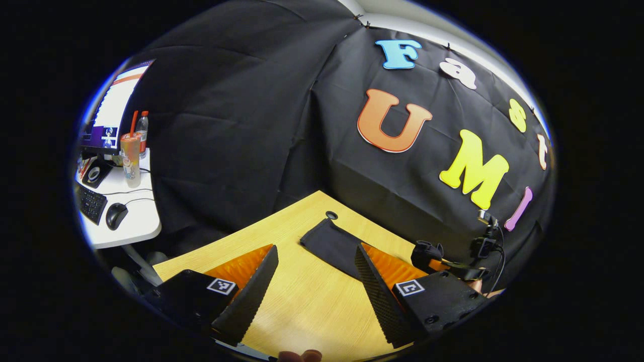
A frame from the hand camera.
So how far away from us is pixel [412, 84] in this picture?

511 millimeters

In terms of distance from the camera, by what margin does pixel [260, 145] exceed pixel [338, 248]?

293 millimeters

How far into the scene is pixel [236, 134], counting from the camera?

627 millimeters

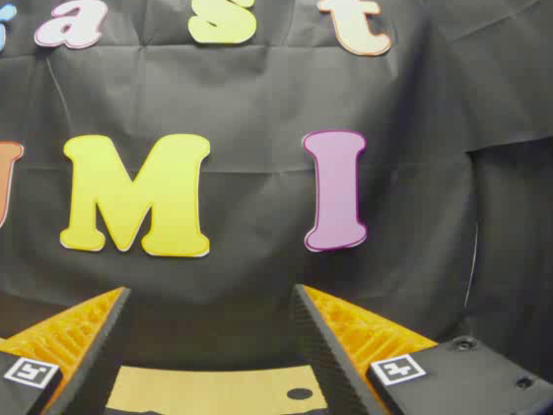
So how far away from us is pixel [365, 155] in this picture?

752 millimeters

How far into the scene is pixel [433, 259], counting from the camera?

781 millimeters

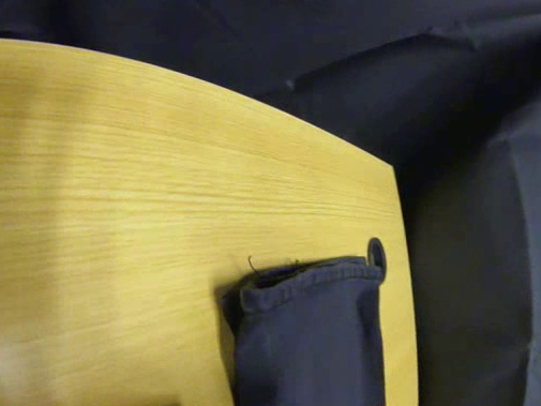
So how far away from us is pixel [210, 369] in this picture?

138 millimeters

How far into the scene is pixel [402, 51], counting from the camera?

496 millimeters

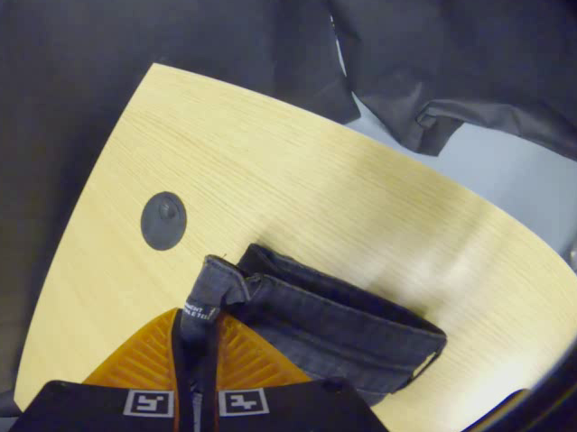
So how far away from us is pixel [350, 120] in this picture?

965 millimeters

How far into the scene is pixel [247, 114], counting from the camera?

235 millimeters

